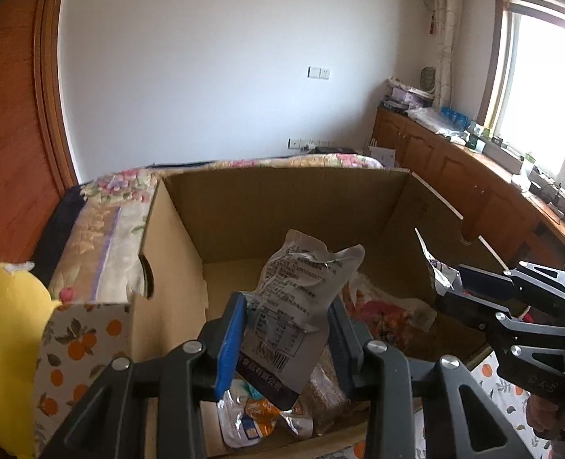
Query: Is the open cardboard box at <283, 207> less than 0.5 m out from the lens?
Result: Yes
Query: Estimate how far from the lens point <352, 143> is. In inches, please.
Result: About 80 in
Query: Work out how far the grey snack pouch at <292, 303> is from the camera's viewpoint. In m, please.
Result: About 0.11 m
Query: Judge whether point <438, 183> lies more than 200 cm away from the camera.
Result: No
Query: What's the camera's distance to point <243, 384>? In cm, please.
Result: About 18 cm
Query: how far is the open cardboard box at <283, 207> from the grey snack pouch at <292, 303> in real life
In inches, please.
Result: About 7 in
